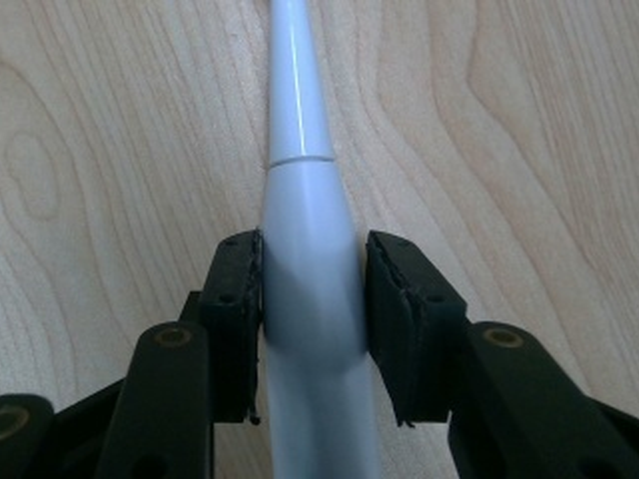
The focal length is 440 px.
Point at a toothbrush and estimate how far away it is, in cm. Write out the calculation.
Position in the image: (316, 366)
Edges: (265, 242), (355, 236)
Apparent size = sqrt((355 - 265)^2 + (242 - 236)^2) = 90 px
Physical size ≈ 1.9 cm
Depth = focal length * physical size / apparent size = 440 * 1.9 / 90 = 9.3 cm
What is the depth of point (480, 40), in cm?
11.8
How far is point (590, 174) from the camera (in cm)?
11.7
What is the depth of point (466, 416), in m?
0.067
